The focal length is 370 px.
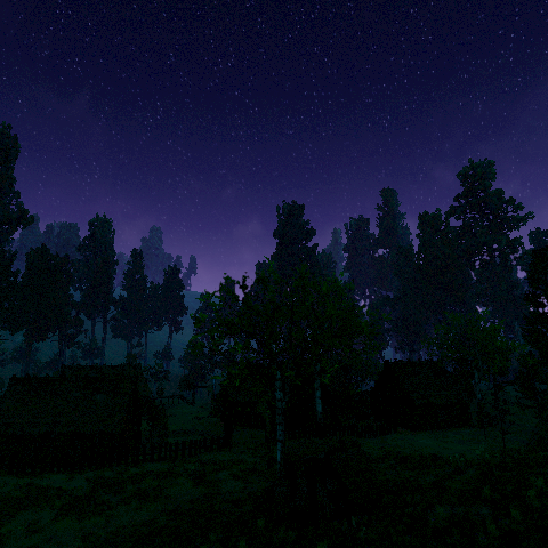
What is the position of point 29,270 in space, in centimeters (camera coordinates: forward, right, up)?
(7472, -5207, 72)

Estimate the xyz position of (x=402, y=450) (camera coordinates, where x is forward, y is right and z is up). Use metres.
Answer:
(33.97, 11.69, -16.31)

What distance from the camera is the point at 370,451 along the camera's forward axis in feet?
97.7

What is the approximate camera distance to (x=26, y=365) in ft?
230

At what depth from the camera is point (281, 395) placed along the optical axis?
1685 centimetres

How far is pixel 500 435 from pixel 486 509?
37789mm

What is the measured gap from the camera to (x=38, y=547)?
13.8m

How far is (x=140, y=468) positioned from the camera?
24636mm

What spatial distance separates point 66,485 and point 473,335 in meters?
45.0

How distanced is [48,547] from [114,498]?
16.6 feet

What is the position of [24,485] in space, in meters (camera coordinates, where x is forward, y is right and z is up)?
(20.40, -14.67, -12.44)

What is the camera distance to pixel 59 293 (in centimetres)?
7382

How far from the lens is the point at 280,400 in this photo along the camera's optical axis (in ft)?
55.0

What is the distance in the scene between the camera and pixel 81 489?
798 inches

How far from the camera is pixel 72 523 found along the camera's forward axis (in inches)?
630

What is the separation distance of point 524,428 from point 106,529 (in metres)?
47.4
